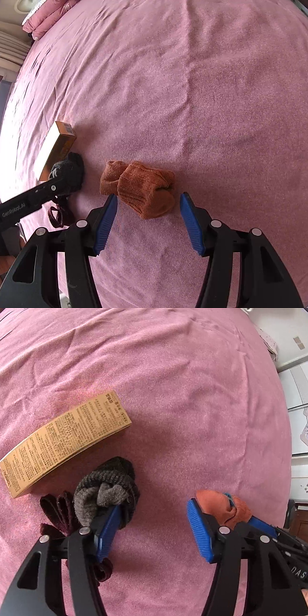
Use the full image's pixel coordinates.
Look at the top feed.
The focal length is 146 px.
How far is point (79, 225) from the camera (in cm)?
7.3
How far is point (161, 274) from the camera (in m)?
0.141
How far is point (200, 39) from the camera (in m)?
0.137
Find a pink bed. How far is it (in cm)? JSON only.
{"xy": [220, 94], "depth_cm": 13.0}
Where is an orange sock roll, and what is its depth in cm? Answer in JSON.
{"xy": [142, 187], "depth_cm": 11.9}
